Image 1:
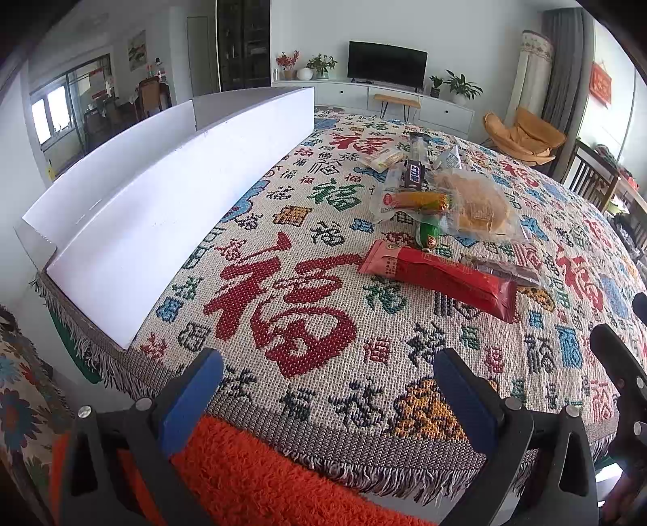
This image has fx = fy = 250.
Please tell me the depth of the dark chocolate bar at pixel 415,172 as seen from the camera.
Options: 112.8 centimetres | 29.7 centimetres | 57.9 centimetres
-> 29.7 centimetres
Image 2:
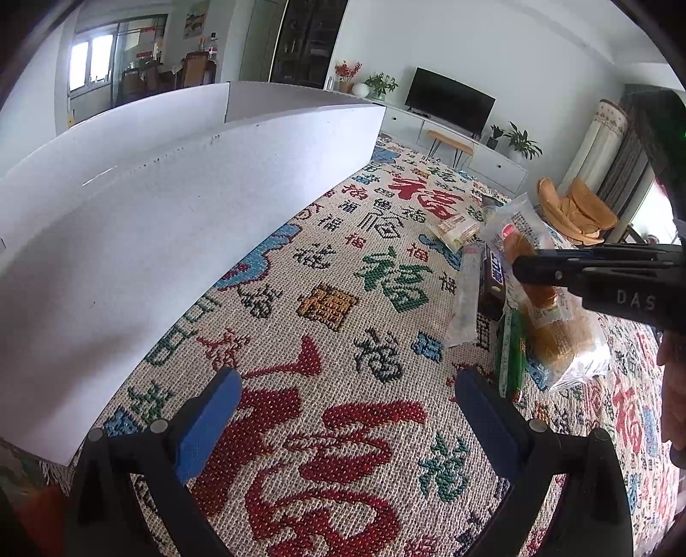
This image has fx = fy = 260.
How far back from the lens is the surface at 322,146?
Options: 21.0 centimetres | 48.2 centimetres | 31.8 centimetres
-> 21.0 centimetres
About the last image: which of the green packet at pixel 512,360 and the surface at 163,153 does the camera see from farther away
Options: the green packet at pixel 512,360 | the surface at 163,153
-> the green packet at pixel 512,360
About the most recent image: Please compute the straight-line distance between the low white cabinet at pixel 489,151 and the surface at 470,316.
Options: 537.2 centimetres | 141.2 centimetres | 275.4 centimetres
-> 275.4 centimetres
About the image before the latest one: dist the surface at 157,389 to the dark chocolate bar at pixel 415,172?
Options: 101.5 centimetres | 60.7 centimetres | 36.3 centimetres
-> 36.3 centimetres
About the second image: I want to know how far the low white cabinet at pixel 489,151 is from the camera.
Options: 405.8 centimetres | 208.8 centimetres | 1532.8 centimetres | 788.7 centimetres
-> 208.8 centimetres
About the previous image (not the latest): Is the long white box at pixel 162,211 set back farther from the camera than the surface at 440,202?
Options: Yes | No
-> No
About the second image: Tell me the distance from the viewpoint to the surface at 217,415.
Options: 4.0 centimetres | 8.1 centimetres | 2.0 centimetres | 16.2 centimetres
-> 8.1 centimetres
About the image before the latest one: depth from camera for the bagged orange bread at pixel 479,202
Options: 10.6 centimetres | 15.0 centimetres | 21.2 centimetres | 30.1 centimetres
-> 21.2 centimetres
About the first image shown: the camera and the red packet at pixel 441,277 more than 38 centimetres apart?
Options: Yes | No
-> No
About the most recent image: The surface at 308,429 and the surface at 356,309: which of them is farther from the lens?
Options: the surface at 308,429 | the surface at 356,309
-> the surface at 356,309
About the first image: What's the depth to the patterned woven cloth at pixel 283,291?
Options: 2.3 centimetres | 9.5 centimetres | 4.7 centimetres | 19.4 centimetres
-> 19.4 centimetres
